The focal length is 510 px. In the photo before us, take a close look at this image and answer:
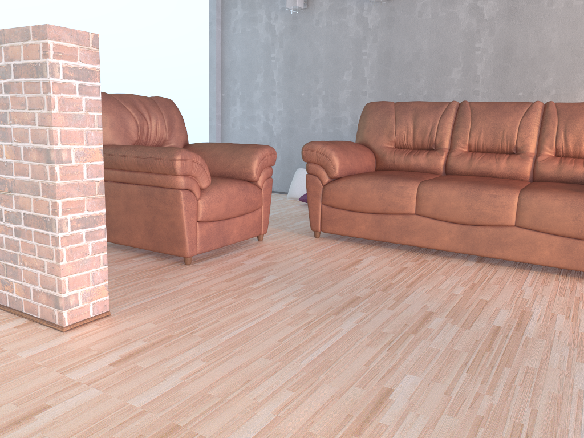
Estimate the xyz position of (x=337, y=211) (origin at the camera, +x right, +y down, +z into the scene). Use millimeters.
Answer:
(302, -47, 3328)

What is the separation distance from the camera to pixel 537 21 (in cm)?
410

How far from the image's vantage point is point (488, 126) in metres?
3.44

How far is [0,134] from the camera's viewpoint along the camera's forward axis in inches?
73.0

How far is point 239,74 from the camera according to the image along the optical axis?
566cm

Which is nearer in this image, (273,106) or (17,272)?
(17,272)

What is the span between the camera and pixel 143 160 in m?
2.60

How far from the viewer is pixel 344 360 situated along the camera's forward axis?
5.49 feet

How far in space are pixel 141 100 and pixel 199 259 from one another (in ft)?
3.84

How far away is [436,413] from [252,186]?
198cm

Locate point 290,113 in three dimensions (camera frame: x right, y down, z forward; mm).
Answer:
(-21, -1129, 5399)

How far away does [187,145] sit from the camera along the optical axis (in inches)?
138

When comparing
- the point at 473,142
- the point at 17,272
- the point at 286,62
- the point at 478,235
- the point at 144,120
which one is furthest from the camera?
the point at 286,62

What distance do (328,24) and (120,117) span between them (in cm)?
279

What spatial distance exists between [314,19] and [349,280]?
11.3 ft

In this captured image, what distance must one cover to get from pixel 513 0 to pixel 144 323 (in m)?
3.94

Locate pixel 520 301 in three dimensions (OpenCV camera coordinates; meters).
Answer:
(1.04, 0.38, 2.30)

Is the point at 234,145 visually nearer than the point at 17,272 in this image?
No

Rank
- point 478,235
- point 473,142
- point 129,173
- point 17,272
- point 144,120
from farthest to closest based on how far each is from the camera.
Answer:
point 473,142, point 144,120, point 478,235, point 129,173, point 17,272

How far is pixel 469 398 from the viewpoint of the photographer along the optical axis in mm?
1458

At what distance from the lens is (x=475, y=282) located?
102 inches

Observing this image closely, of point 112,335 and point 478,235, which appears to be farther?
point 478,235

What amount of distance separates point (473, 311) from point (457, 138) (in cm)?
172
